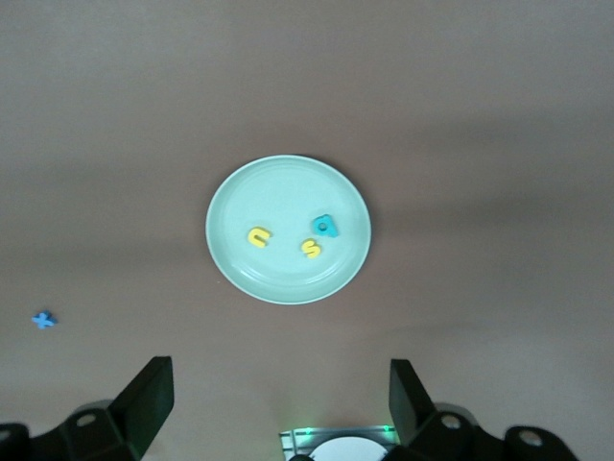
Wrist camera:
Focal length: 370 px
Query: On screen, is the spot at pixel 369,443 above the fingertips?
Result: no
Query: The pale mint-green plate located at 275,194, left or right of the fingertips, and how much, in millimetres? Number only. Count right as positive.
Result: -27
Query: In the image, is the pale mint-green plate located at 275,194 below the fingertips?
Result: no
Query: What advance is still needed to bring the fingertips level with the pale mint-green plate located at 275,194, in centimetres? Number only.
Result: 29.8
